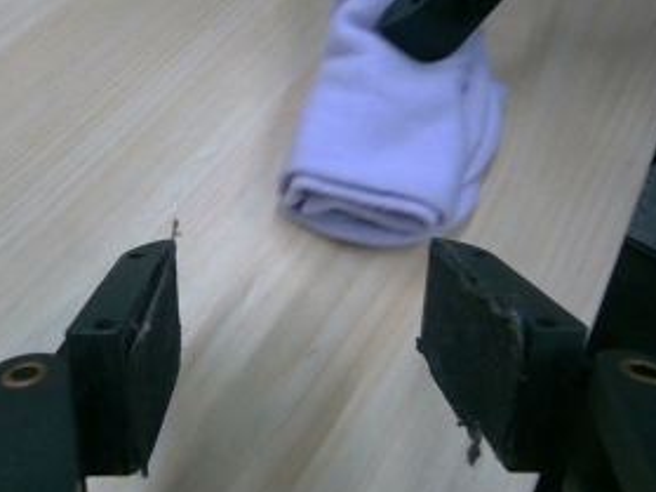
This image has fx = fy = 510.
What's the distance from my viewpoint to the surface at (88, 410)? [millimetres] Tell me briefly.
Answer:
The surface at (88, 410) is at a depth of 64 millimetres.
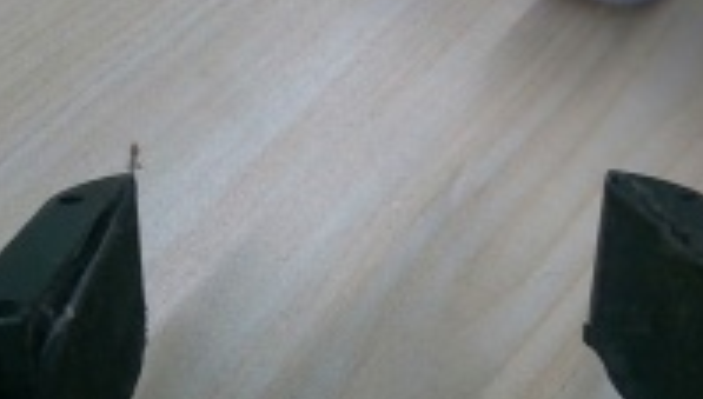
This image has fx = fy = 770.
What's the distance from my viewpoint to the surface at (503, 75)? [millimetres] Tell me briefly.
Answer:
The surface at (503, 75) is at a depth of 151 millimetres.
